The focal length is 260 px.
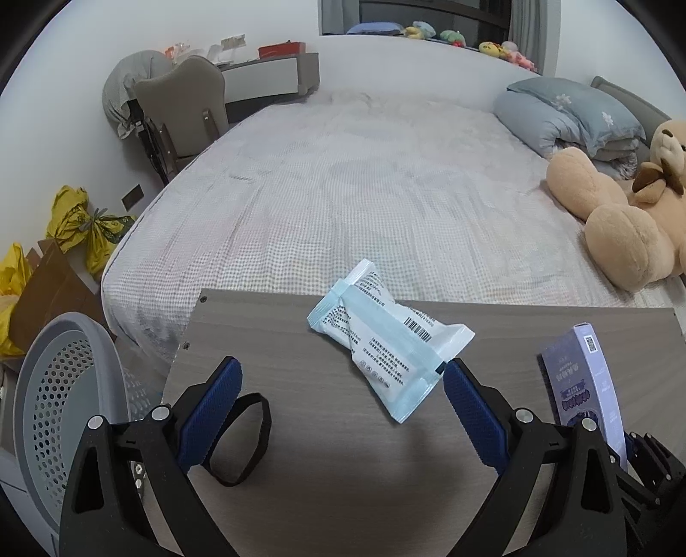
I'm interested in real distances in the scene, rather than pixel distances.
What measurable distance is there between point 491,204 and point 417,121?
0.585 metres

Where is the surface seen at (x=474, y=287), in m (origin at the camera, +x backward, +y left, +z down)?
(-0.343, -0.186, 0.001)

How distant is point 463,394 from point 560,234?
22.89 inches

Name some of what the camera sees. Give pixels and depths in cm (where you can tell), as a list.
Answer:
- light blue plastic packet (386, 343): 15.9 cm
- black band (245, 437)
- teddy bear (622, 214)
- chair (185, 112): 77.6 cm
- bed (343, 193): 48.6 cm
- grey perforated basket (56, 411)

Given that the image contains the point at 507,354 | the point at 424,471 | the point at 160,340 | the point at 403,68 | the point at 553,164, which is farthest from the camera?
the point at 403,68

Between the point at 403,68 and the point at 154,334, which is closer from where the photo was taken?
the point at 154,334

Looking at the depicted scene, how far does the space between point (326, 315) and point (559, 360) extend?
0.211 m

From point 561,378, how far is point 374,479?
0.177 metres

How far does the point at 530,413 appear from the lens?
0.063 m

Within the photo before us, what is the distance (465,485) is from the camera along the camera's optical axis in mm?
123

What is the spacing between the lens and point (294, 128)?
0.764 m

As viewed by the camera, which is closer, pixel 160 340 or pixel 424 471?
pixel 424 471

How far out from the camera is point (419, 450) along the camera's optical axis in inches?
5.62

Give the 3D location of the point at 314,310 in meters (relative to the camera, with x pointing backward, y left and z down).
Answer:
(-0.194, 0.022, 0.017)

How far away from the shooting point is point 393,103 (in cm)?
102.2

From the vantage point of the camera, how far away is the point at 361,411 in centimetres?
16.2

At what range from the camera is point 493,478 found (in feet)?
0.402

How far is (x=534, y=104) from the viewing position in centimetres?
73.3
